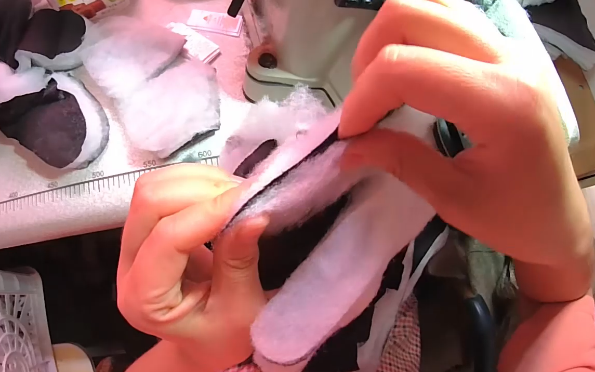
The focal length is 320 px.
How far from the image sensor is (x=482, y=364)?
362 mm

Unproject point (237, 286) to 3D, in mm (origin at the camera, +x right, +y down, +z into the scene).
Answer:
(-24, 41, 124)

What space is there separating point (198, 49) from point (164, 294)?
0.26m

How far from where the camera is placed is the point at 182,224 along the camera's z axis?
10.9 centimetres

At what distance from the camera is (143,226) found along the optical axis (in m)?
0.12

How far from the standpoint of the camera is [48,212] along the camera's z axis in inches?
9.01

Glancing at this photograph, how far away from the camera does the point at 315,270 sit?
133 mm

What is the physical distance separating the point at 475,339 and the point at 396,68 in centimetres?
46.0

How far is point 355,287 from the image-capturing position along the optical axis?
13.3 centimetres

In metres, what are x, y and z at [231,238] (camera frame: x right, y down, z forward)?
(-0.024, 0.019, 0.114)

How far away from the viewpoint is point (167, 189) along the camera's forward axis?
0.390ft

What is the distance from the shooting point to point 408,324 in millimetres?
421

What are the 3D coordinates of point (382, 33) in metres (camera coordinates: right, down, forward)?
(0.031, -0.053, 0.099)

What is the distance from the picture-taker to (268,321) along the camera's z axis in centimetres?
12.5
